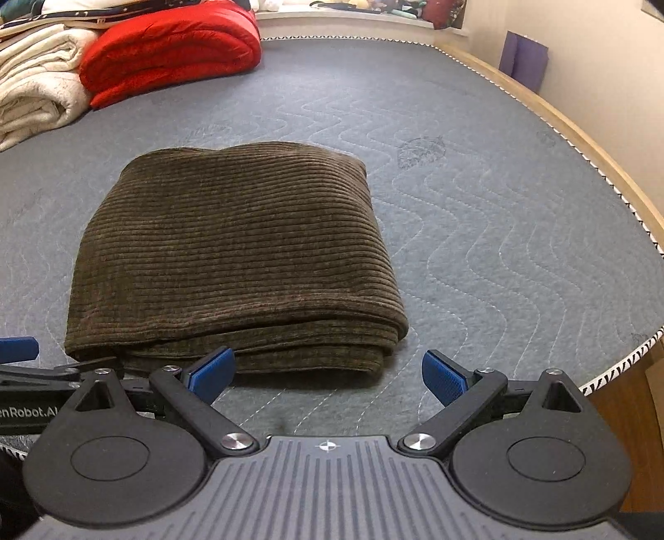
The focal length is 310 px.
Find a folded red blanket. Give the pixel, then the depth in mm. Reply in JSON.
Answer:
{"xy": [170, 50], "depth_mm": 605}

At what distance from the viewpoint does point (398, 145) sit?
497 millimetres

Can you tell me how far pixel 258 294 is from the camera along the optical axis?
235mm

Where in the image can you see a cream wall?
(601, 62)

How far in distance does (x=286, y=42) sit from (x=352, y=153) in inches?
39.69

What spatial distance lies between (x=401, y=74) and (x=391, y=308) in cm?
85.4

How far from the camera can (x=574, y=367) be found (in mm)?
248

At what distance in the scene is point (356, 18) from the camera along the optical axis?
1024mm

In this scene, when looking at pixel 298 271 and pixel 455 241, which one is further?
pixel 455 241

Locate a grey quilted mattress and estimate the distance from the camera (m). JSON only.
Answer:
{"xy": [477, 216], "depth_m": 0.387}

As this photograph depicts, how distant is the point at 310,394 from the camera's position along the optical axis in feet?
0.77

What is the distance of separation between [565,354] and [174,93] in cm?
103.0

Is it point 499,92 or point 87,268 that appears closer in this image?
point 87,268

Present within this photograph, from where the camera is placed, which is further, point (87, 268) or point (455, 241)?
point (455, 241)

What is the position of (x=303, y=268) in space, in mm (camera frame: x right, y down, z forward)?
(-23, -10, 252)

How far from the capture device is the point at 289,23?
3.264 ft

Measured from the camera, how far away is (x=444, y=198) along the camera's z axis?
40.8 centimetres

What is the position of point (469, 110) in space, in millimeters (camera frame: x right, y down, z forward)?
(342, -425, 632)

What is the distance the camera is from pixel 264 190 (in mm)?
286

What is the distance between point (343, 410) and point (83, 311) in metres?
0.26
